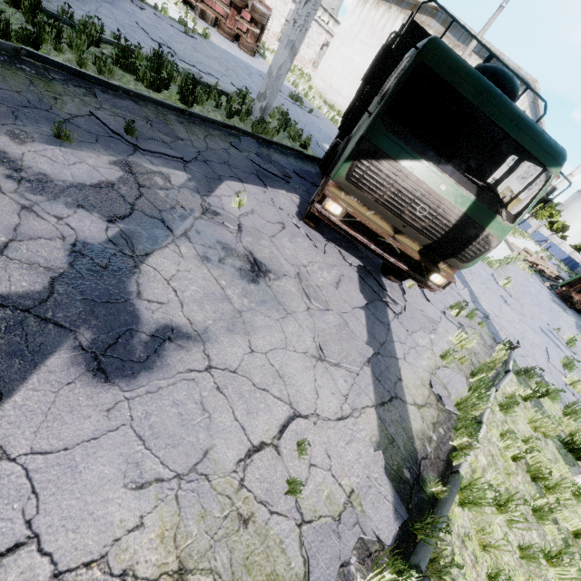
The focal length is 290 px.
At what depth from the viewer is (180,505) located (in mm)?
2168

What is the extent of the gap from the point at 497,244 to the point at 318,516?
4.75 metres

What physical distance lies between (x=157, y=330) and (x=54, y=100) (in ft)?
15.2

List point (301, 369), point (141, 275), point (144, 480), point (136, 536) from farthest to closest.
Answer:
point (301, 369) → point (141, 275) → point (144, 480) → point (136, 536)

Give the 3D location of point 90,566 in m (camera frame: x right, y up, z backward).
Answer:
(-1.21, -1.67, -1.76)

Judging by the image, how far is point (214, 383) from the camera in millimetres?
2953

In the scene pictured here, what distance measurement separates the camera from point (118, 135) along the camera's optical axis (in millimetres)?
4973

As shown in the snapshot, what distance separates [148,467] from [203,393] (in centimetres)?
74

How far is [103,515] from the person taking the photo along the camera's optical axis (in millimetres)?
1925

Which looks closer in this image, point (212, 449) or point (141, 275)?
point (212, 449)

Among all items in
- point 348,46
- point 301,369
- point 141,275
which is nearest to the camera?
point 141,275

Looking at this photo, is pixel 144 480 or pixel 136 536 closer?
pixel 136 536

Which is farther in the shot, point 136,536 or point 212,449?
point 212,449

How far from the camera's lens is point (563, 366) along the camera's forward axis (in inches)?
398

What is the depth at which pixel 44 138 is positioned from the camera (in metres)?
4.02

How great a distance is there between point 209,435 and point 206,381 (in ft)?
1.67

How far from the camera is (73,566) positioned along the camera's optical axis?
1720 millimetres

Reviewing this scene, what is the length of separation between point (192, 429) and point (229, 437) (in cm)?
34

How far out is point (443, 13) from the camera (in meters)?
20.0

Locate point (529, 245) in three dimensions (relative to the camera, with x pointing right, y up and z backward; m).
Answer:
(41.12, 7.72, -49.94)

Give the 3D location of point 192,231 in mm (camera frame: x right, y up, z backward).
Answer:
(-1485, 896, -4379)

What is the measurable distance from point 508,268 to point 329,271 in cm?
1915

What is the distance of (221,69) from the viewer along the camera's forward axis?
42.7 ft
